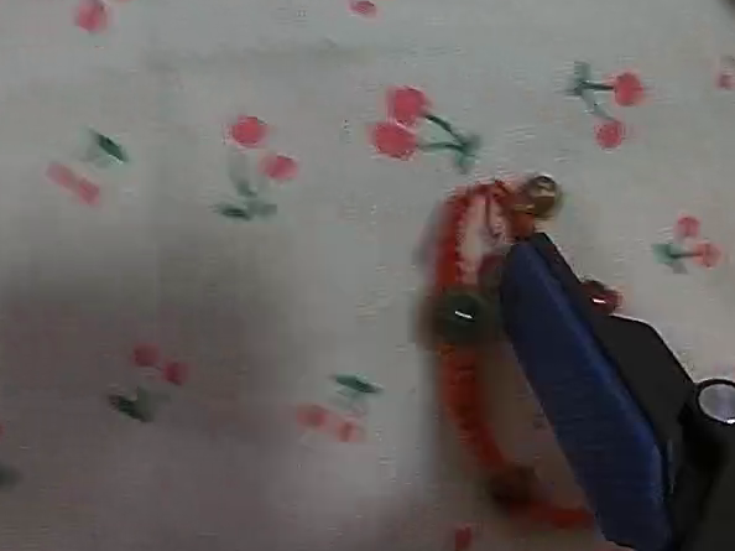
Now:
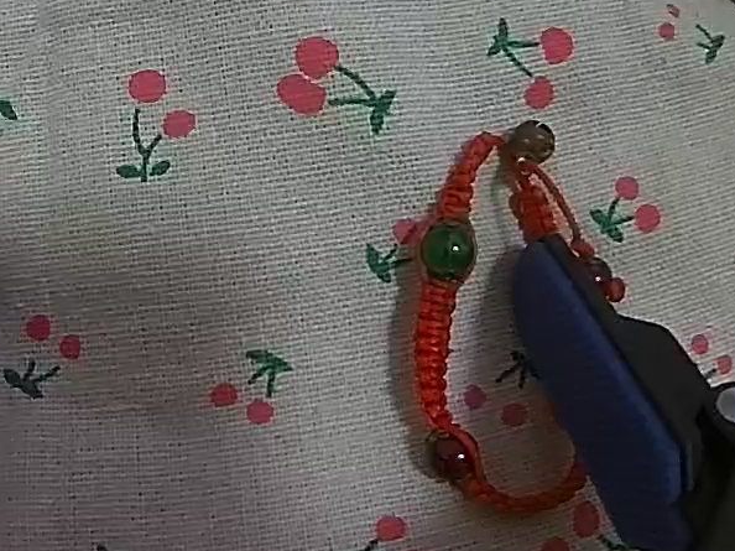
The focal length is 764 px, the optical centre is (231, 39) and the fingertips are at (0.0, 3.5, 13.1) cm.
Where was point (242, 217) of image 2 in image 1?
[339, 253]
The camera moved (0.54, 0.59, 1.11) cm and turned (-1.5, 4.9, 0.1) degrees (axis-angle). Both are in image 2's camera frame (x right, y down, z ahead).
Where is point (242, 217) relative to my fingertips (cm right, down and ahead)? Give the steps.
In image 1: (339, 253)
Lens distortion: too large to triangulate
Depth ≈ 11.3 cm
Right of the camera = (x - centre x) × depth / focal length = (242 - 231) × 11.3 / 764 = 0.2 cm
Down from the camera = (y - centre y) × depth / focal length = (217 - 39) × 11.3 / 764 = 2.6 cm
From the fingertips = (right, down, depth) - fingertips = (0.2, 2.6, 11.3) - (0.0, 3.5, 13.1) = (0.2, -0.9, -1.8) cm
Between the fingers? maybe
